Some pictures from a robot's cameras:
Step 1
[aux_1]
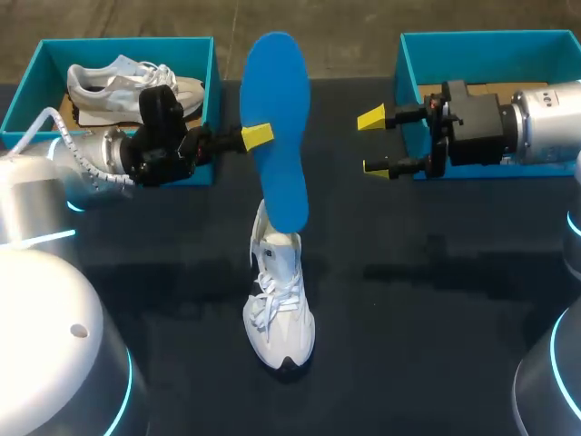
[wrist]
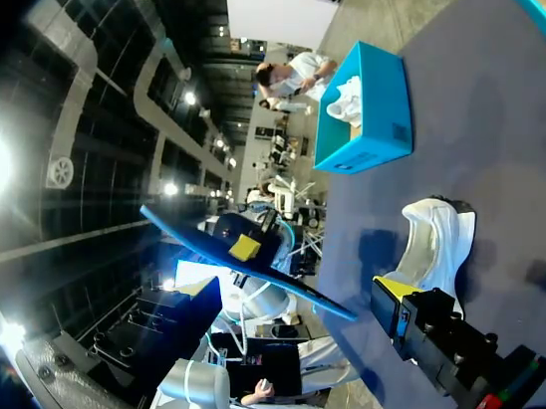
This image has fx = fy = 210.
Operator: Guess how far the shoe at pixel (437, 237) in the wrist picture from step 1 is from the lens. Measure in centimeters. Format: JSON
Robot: {"estimate_cm": 22}
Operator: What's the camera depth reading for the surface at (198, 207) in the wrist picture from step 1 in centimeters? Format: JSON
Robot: {"estimate_cm": 738}
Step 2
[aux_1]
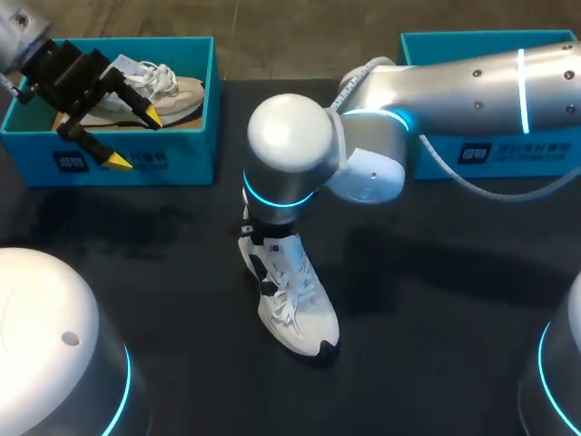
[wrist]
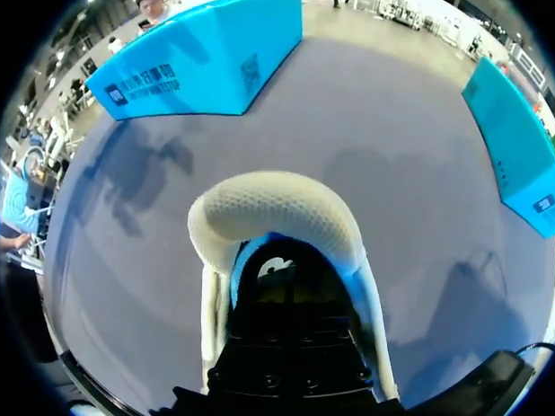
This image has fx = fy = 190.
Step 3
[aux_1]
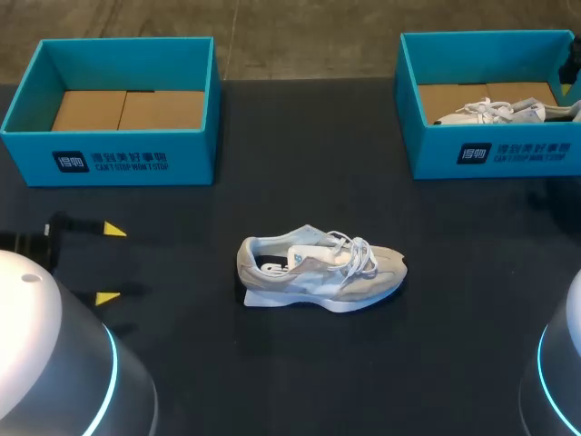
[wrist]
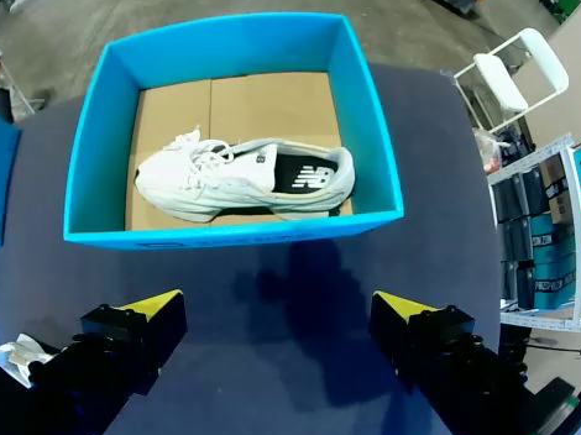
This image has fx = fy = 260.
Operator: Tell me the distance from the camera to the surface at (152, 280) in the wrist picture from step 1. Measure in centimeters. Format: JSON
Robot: {"estimate_cm": 587}
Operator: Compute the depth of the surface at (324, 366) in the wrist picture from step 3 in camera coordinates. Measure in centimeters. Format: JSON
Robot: {"estimate_cm": 34}
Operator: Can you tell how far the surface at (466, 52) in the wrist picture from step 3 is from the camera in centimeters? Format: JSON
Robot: {"estimate_cm": 155}
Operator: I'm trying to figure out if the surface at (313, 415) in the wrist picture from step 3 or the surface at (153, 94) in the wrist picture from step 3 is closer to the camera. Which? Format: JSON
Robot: {"estimate": "surface at (313, 415) in the wrist picture from step 3"}
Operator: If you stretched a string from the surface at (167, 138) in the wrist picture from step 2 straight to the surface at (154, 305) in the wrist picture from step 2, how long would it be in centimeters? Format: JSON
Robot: {"estimate_cm": 21}
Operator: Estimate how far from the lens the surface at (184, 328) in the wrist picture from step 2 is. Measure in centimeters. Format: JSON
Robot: {"estimate_cm": 13}
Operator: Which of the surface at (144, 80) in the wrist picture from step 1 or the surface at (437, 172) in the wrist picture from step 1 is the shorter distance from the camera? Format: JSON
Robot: {"estimate": "surface at (437, 172) in the wrist picture from step 1"}
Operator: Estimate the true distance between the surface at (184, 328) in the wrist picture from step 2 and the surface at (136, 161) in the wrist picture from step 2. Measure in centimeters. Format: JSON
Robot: {"estimate_cm": 23}
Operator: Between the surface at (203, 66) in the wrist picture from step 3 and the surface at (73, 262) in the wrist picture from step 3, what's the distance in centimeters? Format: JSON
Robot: {"estimate_cm": 41}
